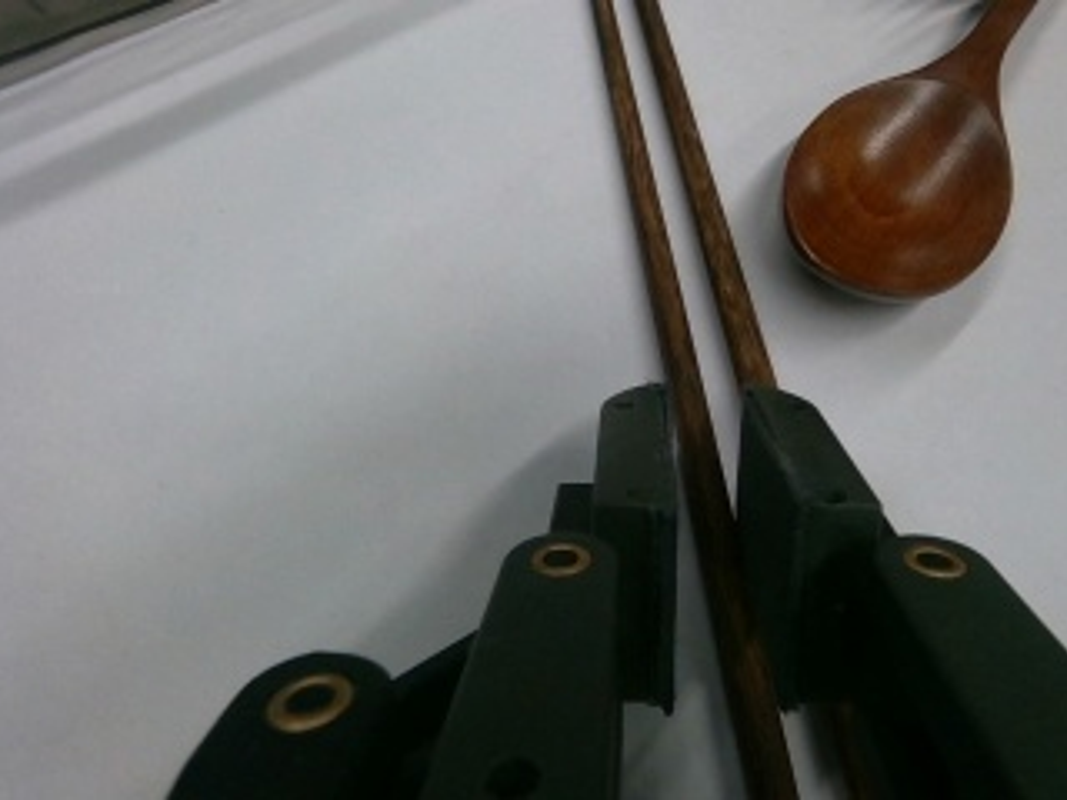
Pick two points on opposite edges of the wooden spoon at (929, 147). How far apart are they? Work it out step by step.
Actual span ≈ 4.0 cm
Endpoints: (805, 133), (1007, 157)
Apparent span = √((1007 - 805)² + (157 - 133)²) = 203 px
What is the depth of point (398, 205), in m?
0.14
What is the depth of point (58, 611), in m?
0.10
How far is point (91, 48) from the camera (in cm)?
14.6
